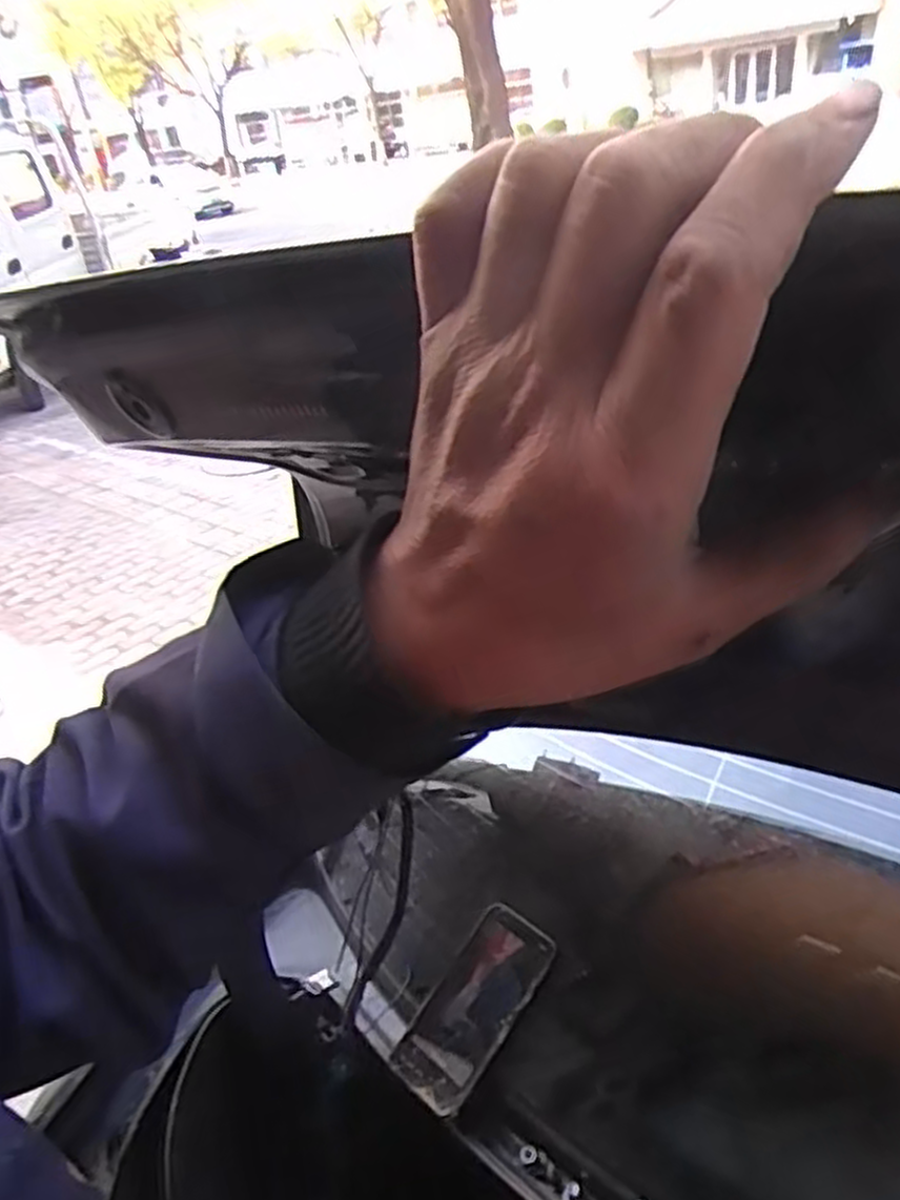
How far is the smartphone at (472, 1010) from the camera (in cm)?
71.0
